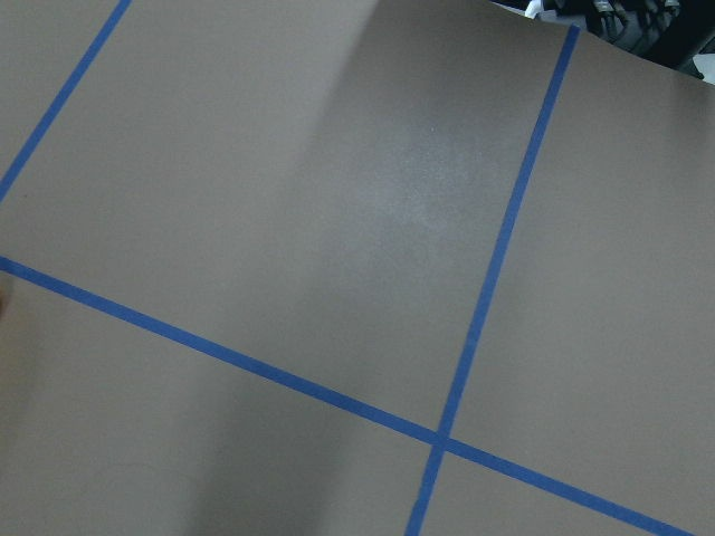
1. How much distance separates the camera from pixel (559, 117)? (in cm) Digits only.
47.1
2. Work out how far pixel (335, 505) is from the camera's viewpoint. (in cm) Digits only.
37.5
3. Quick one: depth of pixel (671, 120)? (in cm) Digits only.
47.7
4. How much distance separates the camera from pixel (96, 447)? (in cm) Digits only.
37.7
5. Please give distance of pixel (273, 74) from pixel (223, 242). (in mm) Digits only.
164
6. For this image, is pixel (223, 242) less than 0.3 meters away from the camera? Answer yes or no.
No.
